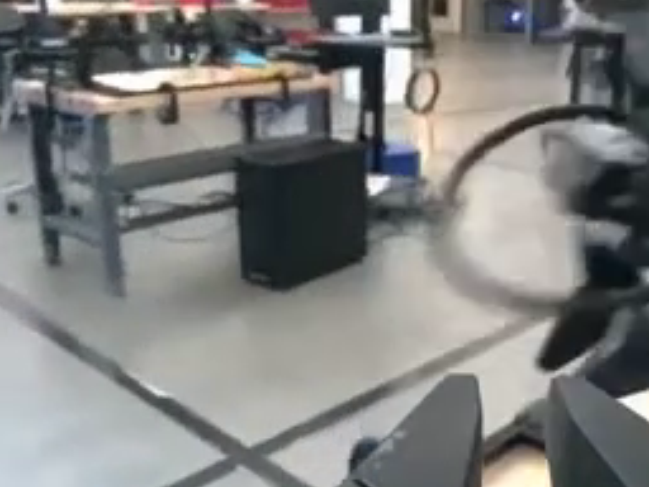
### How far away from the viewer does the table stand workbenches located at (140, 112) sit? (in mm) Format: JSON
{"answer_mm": 3631}

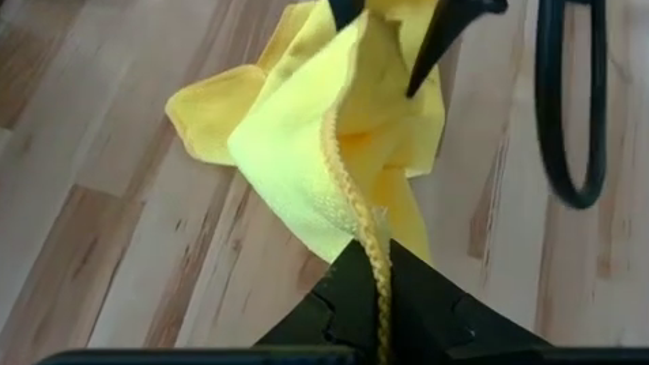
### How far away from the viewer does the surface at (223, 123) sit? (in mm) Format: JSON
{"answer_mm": 289}

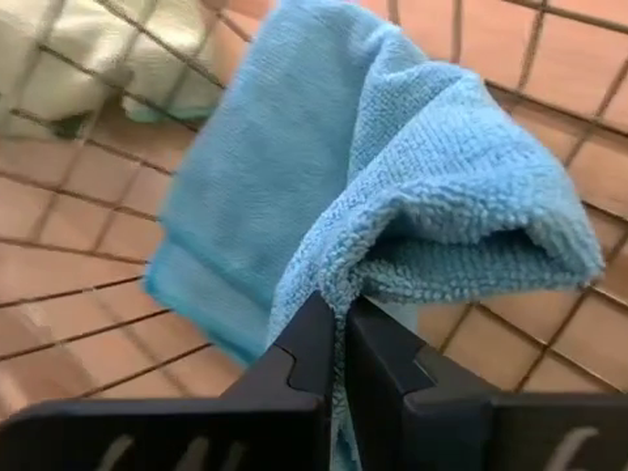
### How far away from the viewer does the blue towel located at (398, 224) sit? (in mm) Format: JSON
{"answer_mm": 97}

